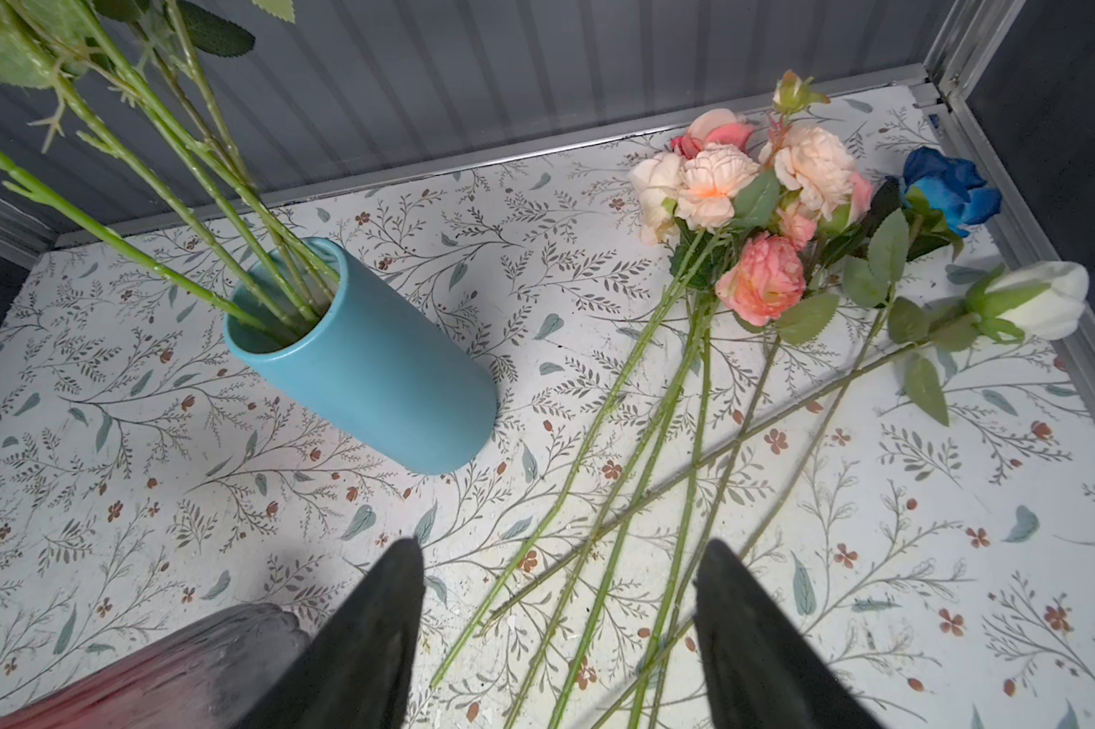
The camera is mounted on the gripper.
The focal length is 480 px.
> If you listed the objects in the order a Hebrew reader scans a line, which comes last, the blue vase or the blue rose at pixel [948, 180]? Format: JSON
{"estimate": "the blue vase"}
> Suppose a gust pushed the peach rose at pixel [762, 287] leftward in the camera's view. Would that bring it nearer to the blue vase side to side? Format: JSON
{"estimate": "yes"}
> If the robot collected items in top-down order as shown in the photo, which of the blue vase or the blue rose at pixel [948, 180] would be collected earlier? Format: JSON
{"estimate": "the blue rose"}
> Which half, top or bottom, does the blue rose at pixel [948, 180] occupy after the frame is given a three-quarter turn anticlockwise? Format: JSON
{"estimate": "bottom"}
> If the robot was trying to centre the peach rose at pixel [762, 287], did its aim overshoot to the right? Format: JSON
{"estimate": "no"}
